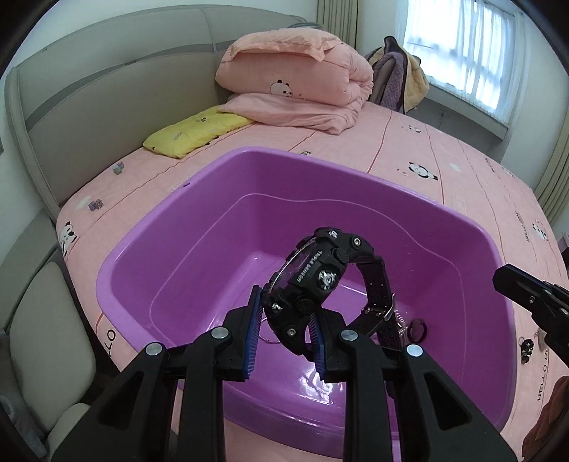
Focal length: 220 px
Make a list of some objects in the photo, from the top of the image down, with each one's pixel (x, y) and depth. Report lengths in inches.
1. folded pink quilt: [343, 75]; 24.5 in
2. folded pink quilt: [276, 110]; 30.1 in
3. yellow pillow: [176, 140]; 24.4 in
4. purple plastic basin: [198, 256]; 9.6 in
5. black hair tie: [411, 330]; 10.7 in

